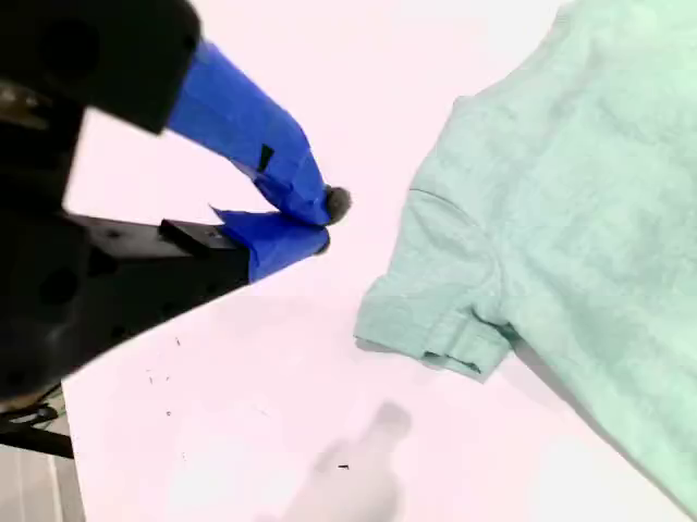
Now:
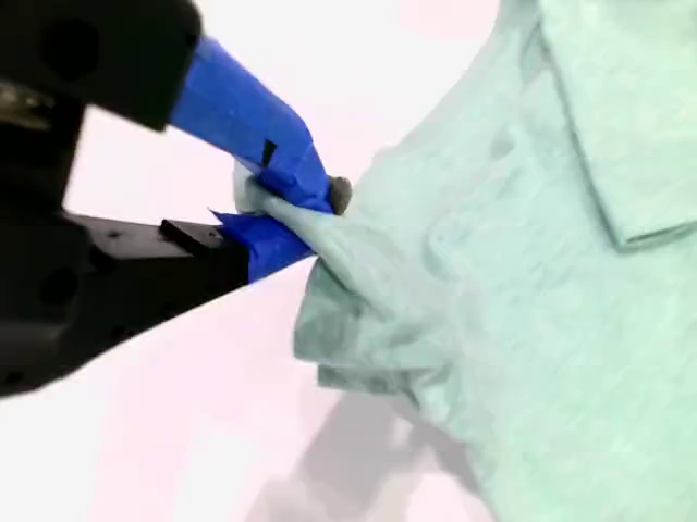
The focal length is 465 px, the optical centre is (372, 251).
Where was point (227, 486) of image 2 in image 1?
[276, 317]
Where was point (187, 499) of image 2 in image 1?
[242, 327]
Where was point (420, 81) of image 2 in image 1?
[469, 49]
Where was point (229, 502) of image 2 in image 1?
[277, 327]
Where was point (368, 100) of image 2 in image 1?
[425, 60]
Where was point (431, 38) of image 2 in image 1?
[483, 19]
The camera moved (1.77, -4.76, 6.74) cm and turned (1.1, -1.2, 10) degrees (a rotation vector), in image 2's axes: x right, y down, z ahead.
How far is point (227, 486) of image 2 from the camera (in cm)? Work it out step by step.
Match in image 1: (276, 317)
Lens distortion: too large to triangulate
Estimated depth: about 18.5 cm
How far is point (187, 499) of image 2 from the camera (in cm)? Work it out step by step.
Match in image 1: (242, 327)
Lens distortion: too large to triangulate
Estimated depth: about 19.5 cm
